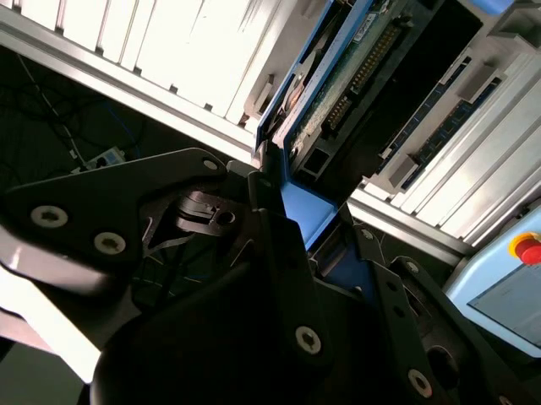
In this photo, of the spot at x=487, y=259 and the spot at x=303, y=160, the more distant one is the spot at x=487, y=259.
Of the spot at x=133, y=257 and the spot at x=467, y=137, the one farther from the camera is the spot at x=467, y=137.
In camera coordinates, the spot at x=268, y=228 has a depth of 91mm.
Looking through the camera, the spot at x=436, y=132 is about 352mm away.
